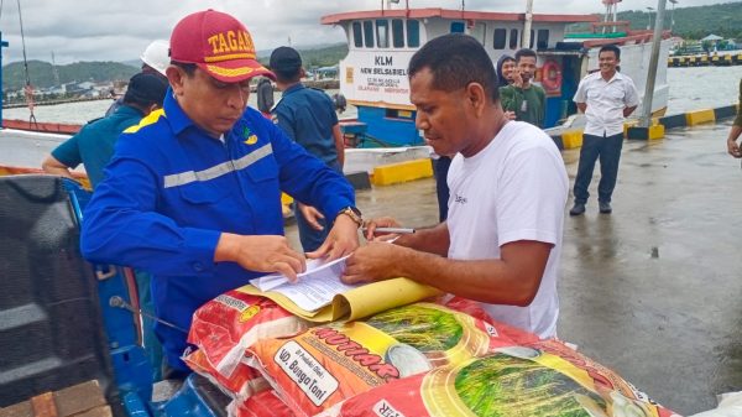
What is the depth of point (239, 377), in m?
1.311
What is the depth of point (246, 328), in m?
1.353
